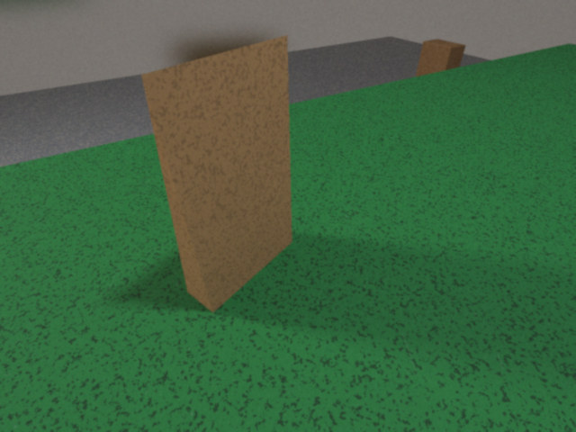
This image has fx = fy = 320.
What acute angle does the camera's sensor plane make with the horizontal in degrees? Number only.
51
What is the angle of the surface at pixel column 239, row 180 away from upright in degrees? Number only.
0
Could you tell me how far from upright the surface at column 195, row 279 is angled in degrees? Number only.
0
